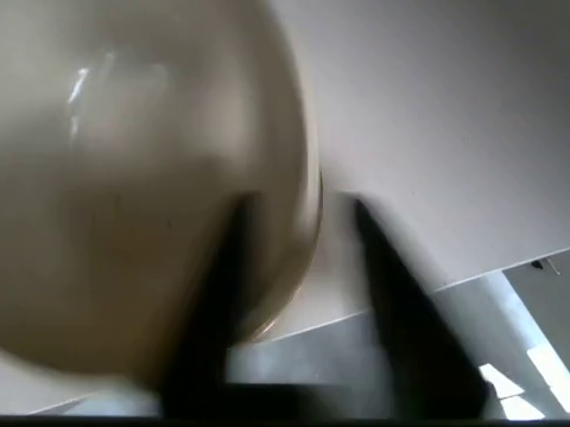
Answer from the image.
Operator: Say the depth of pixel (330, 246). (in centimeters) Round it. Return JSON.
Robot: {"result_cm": 17}
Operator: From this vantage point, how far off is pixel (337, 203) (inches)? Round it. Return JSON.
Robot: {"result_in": 7}
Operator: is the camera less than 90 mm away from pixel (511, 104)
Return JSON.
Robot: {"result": false}
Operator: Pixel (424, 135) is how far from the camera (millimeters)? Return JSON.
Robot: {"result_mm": 178}
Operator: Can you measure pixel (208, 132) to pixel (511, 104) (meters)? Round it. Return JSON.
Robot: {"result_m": 0.13}
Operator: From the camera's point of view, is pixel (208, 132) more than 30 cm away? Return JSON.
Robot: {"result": false}
